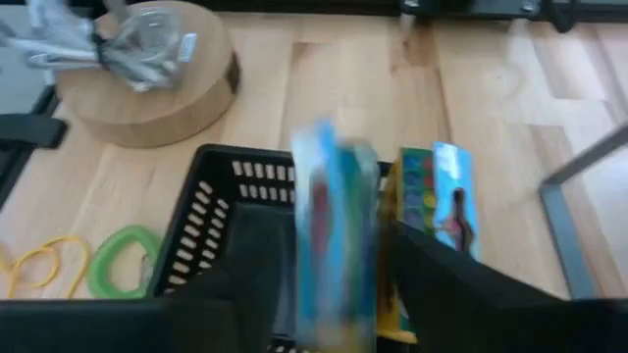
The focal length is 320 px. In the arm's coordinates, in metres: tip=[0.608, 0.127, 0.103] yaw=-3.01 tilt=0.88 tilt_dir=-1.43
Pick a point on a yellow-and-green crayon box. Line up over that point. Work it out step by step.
Yellow-and-green crayon box: at (334, 235)
Where the gripper would land: (342, 232)
Gap right in the picture ≈ -0.002 m
Gap up in the picture ≈ -0.003 m
Picture right, in the arm's axes = (cos(yaw), sin(yaw)) = (cos(-3.01), sin(-3.01)) = (-0.991, -0.131)
Picture up, in the arm's axes = (-sin(yaw), cos(yaw)) = (0.131, -0.991)
Move = gap right · picture right + gap up · picture up = -0.002 · (-0.991, -0.131) + (-0.003) · (0.131, -0.991) = (0.002, 0.003) m
New position = tip + move = (0.608, 0.127) + (0.002, 0.003) = (0.610, 0.130) m
Distance to move = √(0.002² + 0.003²) = 0.004 m
Lined up already (within 0.02 m)? 0.004 < 0.02, so yes
